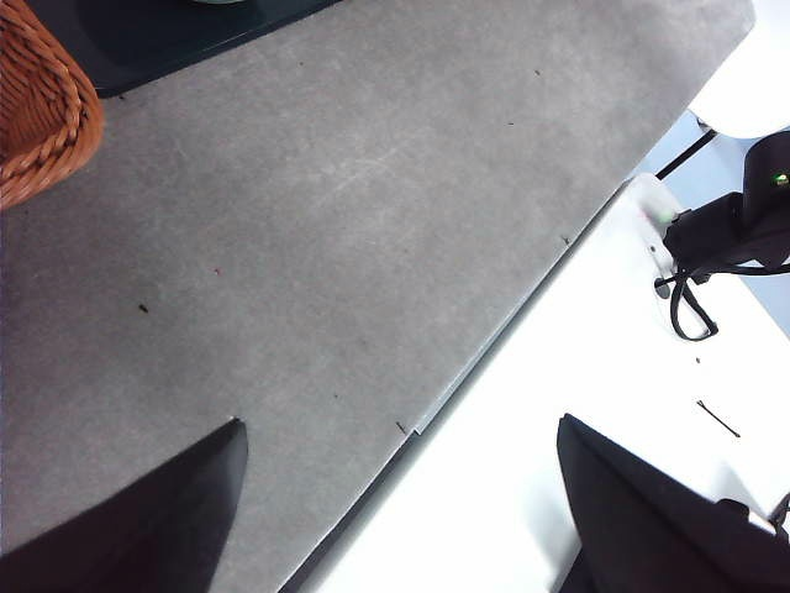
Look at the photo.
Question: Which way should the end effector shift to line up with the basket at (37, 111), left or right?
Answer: left

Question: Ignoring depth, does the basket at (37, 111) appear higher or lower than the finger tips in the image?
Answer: higher

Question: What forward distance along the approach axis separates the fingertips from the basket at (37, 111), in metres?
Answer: 0.155

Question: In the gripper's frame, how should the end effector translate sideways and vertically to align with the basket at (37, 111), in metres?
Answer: 0.162 left and 0.061 up

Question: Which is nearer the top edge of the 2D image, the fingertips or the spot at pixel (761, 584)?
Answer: the fingertips

